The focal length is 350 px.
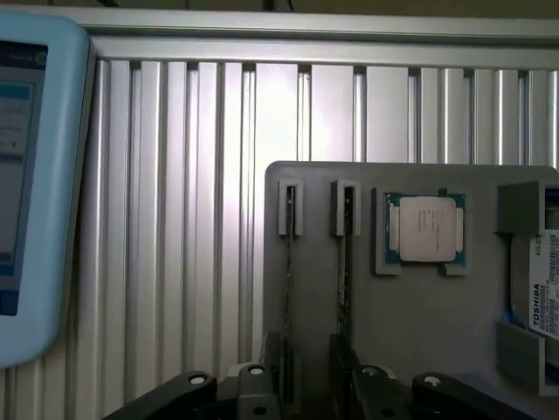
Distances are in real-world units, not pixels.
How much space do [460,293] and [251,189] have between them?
0.531ft

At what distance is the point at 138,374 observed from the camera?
0.779ft

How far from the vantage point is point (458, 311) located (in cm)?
23.6

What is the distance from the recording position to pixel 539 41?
25.0 cm

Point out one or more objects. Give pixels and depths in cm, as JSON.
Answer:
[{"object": "labelled hard drive", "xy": [543, 297], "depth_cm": 20.1}, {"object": "square silver CPU", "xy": [425, 228], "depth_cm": 22.3}]

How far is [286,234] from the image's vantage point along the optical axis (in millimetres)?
232

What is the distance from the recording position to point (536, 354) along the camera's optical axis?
200 mm

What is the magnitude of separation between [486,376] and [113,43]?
351mm

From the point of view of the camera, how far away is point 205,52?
0.244m

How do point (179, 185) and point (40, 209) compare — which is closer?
point (40, 209)

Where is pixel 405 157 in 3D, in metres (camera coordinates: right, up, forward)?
(0.091, 0.041, 0.245)

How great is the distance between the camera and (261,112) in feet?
0.802

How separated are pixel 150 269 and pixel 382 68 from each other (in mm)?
218

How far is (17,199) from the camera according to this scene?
0.676 feet

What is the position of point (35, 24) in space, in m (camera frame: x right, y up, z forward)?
(-0.149, 0.116, 0.209)

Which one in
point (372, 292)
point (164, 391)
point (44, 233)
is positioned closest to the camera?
point (164, 391)

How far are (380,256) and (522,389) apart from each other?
0.140 metres

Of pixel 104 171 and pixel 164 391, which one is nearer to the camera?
pixel 164 391
